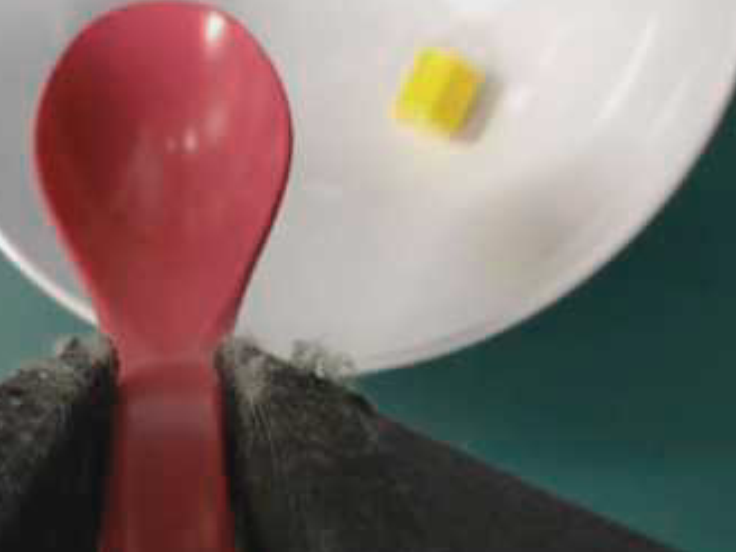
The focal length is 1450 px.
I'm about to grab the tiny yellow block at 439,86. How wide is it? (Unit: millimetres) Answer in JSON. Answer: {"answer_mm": 13}
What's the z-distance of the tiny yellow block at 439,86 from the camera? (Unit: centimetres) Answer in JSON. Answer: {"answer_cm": 30}
